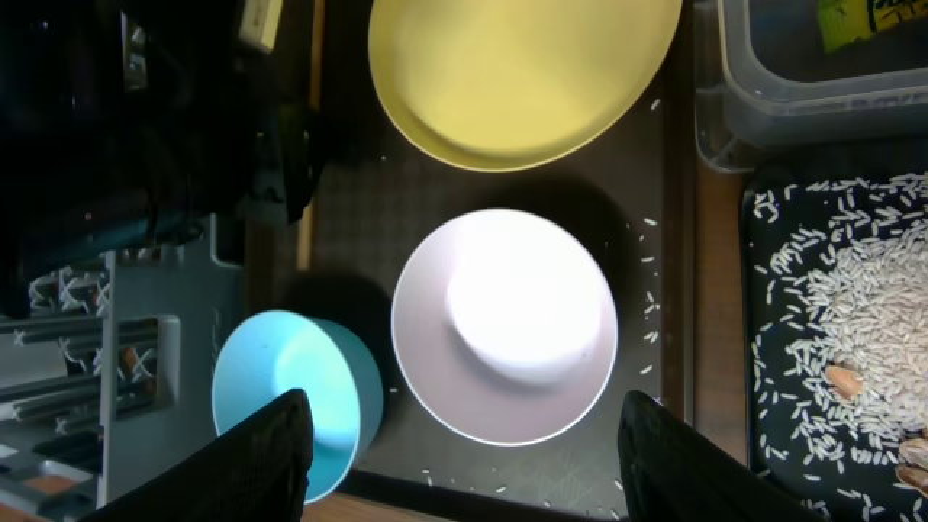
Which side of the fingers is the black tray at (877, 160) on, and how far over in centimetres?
19.1 centimetres to the right.
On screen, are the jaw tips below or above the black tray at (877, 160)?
Below.
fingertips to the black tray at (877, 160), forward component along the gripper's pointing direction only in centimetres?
Around 14.3 centimetres.
